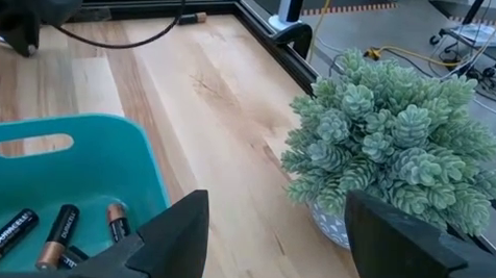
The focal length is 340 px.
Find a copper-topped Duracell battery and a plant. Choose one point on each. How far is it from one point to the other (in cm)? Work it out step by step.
Copper-topped Duracell battery: at (13, 232), depth ~ 23.3 cm
Plant: at (388, 141), depth ~ 20.1 cm
Gap across the image ~ 25.5 cm
Depth gap = 23.3 - 20.1 = 3.2 cm
Distance = sqrt(gap across the image**2 + depth gap**2) = sqrt(25.5**2 + 3.2**2) = 25.7 cm
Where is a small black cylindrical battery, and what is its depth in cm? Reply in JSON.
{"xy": [70, 255], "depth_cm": 23.3}
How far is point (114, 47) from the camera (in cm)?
45.5
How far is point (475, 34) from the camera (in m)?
2.570
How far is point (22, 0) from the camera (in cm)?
33.4
